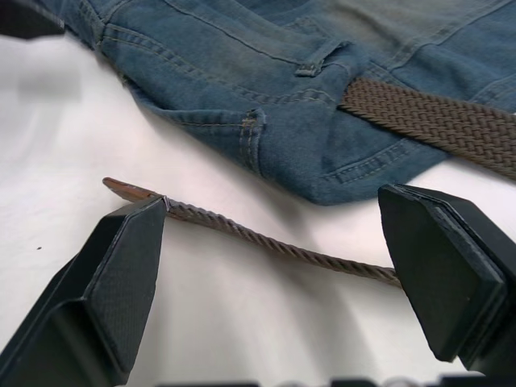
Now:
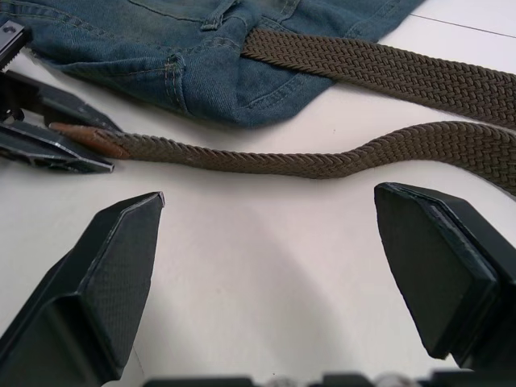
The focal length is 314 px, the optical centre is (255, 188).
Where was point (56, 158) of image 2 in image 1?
moved
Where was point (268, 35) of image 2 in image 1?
[373, 87]
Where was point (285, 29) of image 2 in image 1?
[395, 80]
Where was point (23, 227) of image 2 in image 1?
hidden
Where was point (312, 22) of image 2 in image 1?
[430, 74]
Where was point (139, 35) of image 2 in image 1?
[228, 73]
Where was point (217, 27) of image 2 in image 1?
[314, 73]
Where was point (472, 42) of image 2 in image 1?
out of view
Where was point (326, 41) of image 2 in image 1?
[448, 103]
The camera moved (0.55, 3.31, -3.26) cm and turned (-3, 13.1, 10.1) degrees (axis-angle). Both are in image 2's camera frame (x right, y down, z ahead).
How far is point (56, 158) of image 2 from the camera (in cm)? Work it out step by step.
Match in image 1: it moved, so can't triangulate
Estimated depth ≈ 17.3 cm
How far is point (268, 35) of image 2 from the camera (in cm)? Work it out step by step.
Match in image 1: (373, 87)
Lens distortion: small
Without the rotation = (373, 87) rotated by (3, -13.1, -10.1) degrees = (278, 62)
Shift in y = 62 - 35 = 27 px
Pixels from centre = 62 - 188 = -126 px
Depth = (focal length * move down - pixels from centre * move ahead) / shift = (314 * 3.31 - (-126) * (-3.26)) / 27 = (1039.34 - 410.76) / 27 = 628.58 / 27 = 23.3 cm
